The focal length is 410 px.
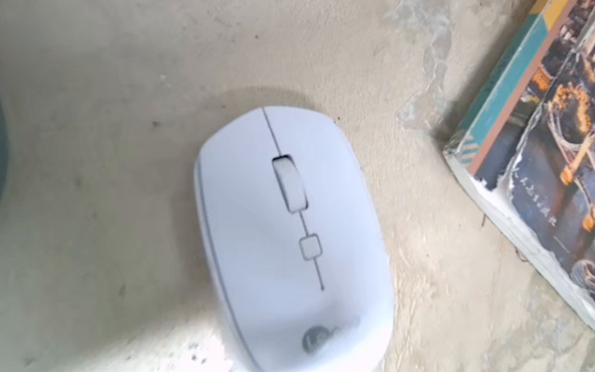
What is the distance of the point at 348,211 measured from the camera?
133 millimetres

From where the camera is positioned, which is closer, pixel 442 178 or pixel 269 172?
pixel 269 172

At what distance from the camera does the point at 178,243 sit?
134mm

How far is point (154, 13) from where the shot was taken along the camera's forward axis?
0.13 m

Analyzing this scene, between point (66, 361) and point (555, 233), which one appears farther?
point (555, 233)

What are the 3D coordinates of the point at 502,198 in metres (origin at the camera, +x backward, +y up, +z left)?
(-0.166, -0.005, -0.086)

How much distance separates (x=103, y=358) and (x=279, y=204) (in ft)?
0.23

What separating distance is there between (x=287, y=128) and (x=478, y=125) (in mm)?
82

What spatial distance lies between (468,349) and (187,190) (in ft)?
0.46

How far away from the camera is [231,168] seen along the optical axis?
129 mm

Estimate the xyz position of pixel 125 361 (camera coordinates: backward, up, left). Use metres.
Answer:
(-0.130, -0.052, 0.053)

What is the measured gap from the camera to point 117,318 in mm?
129

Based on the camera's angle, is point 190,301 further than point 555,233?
No

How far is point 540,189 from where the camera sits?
170 millimetres

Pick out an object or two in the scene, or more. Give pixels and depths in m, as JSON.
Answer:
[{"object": "white mouse", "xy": [293, 257], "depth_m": 0.125}]

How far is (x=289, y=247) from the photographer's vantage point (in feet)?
0.41

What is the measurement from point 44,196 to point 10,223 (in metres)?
0.01

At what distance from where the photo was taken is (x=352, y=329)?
12.6 cm
